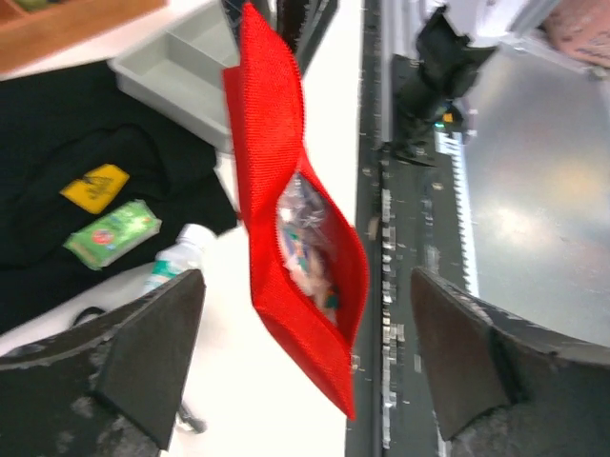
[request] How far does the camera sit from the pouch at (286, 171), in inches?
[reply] about 5.9 inches
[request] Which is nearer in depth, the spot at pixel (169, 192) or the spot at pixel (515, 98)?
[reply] the spot at pixel (169, 192)
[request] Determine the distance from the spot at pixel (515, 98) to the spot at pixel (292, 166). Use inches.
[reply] about 26.0 inches
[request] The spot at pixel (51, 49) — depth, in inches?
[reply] about 15.9 inches
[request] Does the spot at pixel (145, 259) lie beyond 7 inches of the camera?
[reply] yes
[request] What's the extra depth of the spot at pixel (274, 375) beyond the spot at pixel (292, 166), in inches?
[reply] about 8.0 inches
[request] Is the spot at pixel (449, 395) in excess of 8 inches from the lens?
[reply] no
